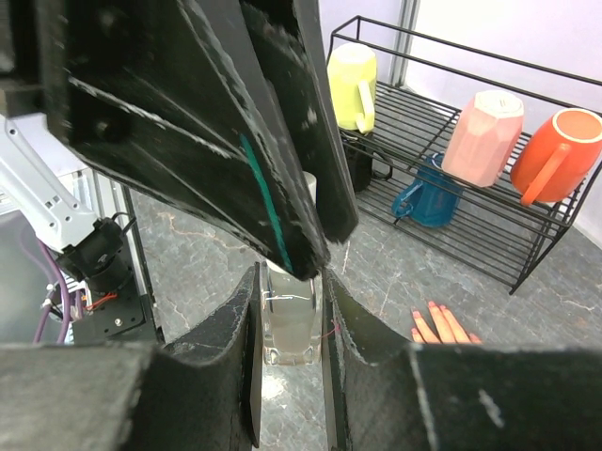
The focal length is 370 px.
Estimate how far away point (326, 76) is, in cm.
11.2
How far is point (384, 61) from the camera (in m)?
0.923
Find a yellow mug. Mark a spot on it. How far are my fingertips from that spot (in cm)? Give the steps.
Where the fingertips would meet: at (294, 277), depth ≈ 14.9 cm
Yellow mug: at (352, 63), depth ≈ 52.9 cm
Ahead = object depth − fingertip depth = 52.9 − 14.9 = 38.0 cm
Right of the fingertips ≈ 7.8 cm
Down from the fingertips ≈ -25.6 cm
Straight-line distance = √(ahead² + right² + down²) = √(38.0² + 7.8² + (-25.6)²) = 46.5 cm
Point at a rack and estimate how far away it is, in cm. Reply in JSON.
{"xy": [500, 237], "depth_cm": 63.0}
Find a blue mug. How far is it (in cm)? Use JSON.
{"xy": [431, 206], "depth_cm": 60.4}
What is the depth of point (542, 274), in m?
0.586
